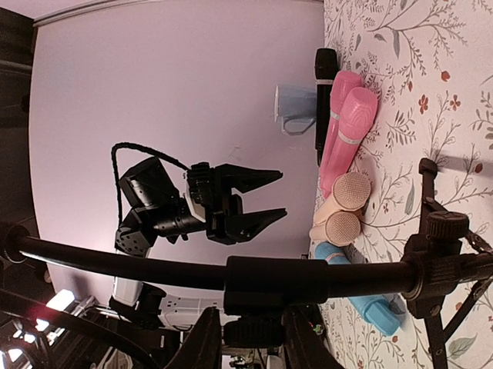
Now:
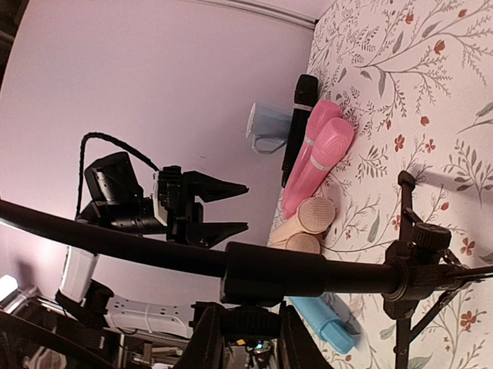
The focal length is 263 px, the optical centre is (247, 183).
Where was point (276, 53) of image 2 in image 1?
[291, 32]
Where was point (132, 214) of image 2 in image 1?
[172, 215]
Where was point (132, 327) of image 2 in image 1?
[187, 323]
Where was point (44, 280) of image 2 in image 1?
[100, 288]
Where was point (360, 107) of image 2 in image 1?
[380, 72]
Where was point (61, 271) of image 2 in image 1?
[113, 279]
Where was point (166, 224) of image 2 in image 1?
[204, 221]
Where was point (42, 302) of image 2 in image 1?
[100, 310]
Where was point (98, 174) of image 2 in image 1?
[132, 182]
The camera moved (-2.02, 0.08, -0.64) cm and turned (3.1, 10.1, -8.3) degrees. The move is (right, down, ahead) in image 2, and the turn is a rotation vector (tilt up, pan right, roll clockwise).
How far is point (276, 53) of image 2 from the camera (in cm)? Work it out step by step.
In image 1: (291, 32)
Lens distortion: too large to triangulate
Estimated depth ≈ 65.1 cm
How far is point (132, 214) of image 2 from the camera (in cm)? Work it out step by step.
In image 1: (172, 215)
Lens distortion: too large to triangulate
Estimated depth ≈ 35.4 cm
